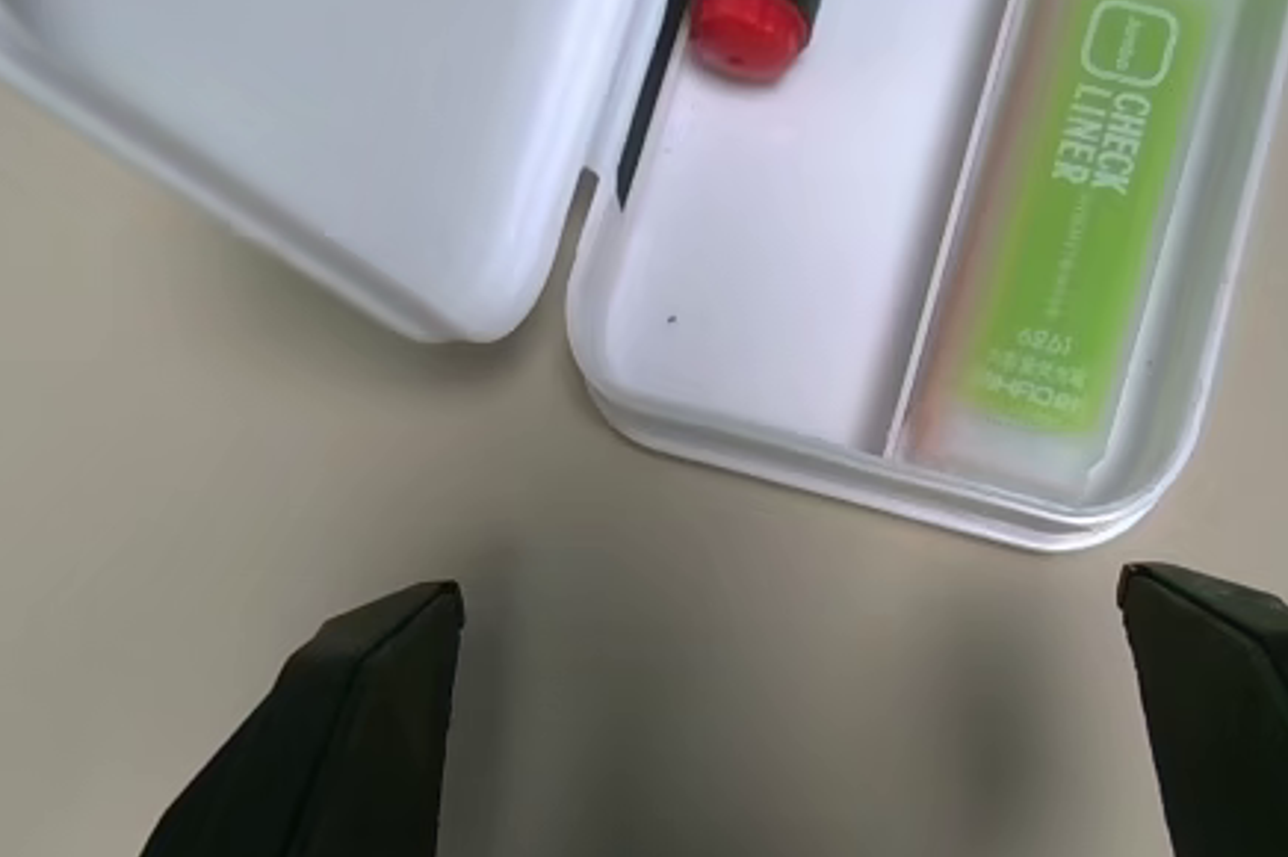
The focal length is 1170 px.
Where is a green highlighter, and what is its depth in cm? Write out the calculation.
Pixel: (1047, 299)
Opposite edges: (997, 128), (1182, 189)
Span in pixels = sqrt((1182 - 997)**2 + (189 - 128)**2) = 195 px
Real span ~ 2.6 cm
Depth = focal length * real span / span in pixels = 1170 * 2.6 / 195 = 15.6 cm
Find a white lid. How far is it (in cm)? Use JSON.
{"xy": [358, 51], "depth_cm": 12.8}
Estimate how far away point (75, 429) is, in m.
0.170
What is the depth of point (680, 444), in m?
0.164
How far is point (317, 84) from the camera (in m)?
0.123
